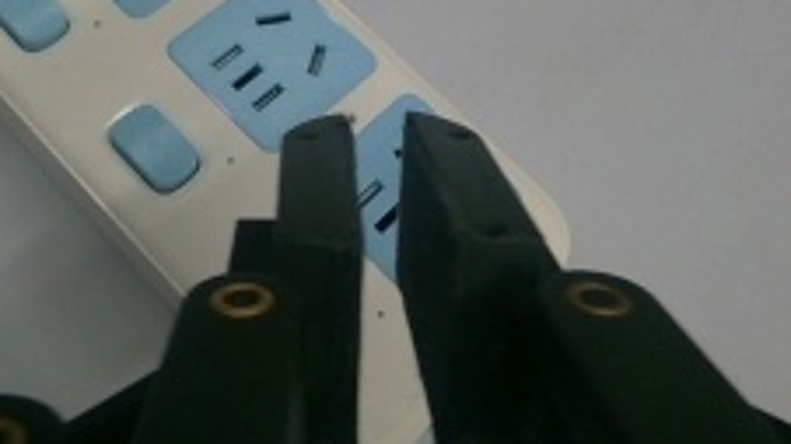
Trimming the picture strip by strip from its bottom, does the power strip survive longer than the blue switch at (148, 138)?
yes
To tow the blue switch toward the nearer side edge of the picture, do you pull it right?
no
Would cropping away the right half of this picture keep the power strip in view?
yes
